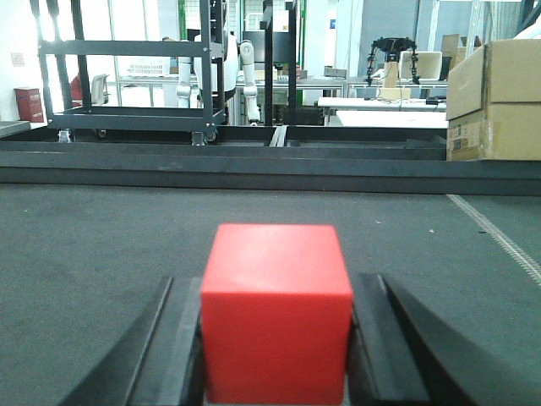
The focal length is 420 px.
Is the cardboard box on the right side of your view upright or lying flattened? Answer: It's standing upright as a full box, not flattened.
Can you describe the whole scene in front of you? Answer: I'm looking across a wide, dark grey surface with a red block close to me, between my gripper fingers. Beyond the surface's raised edge there is a dark metal frame with shelves, and cardboard boxes stand at the right. Further back are white tables, some white robotic-looking equipment and bright windows or glass panels.
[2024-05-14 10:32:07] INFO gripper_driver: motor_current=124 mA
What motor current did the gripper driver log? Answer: The gripper driver logged a motor current of 124 mA.
Check: the spot at (101, 245) nearer than 400 mm to camera? Answer yes or no. Answer: No.
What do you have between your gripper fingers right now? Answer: I have a red, box-shaped block between my dark gripper fingers.
